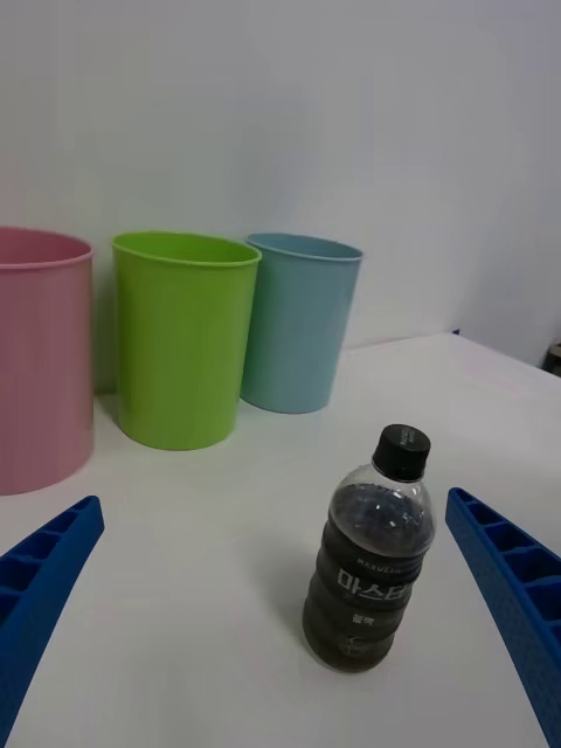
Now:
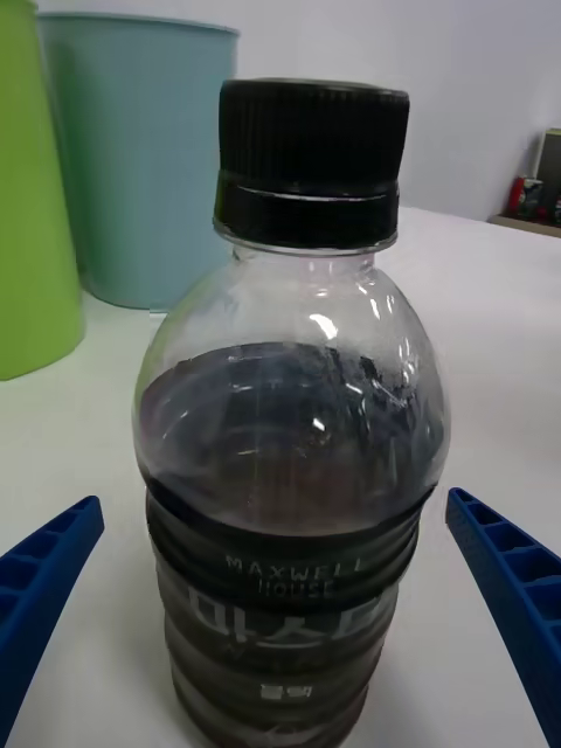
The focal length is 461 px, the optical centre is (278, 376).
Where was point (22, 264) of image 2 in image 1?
[222, 387]
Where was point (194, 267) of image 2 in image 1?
[309, 390]
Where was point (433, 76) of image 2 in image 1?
[502, 246]
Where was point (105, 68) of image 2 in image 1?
[285, 279]
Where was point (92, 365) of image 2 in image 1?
[243, 448]
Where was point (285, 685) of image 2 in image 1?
[364, 616]
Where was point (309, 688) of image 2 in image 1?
[372, 620]
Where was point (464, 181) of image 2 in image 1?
[525, 320]
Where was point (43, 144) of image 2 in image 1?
[247, 323]
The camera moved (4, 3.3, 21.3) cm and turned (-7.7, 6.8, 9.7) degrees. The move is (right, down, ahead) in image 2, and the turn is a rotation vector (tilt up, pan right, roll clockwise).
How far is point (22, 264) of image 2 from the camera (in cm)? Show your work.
In image 1: (222, 387)
Lens distortion: small
With the camera's turn undone = (222, 387) rotated by (7.7, -6.8, -9.7) degrees = (163, 339)
Shift in x = 163 - 22 = 141 px
Pixels from centre = 163 - 278 = -115 px
Depth = (focal length × move right - pixels from centre × move ahead) / shift = (461 × 4 - (-115) × 21.3) / 141 = (1844 - (-2449.5)) / 141 = 4293.5 / 141 = 30.5 cm
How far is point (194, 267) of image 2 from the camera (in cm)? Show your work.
In image 1: (309, 390)
Lens distortion: small
With the camera's turn undone = (309, 390) rotated by (7.7, -6.8, -9.7) degrees = (251, 327)
Shift in y = 327 - 267 = 60 px
Pixels from centre = 327 - 376 = -49 px
Depth = (focal length × move down - pixels from centre × move ahead) / shift = (461 × 3.3 - (-49) × 21.3) / 60 = (1521.3 - (-1043.7)) / 60 = 2565 / 60 = 42.8 cm
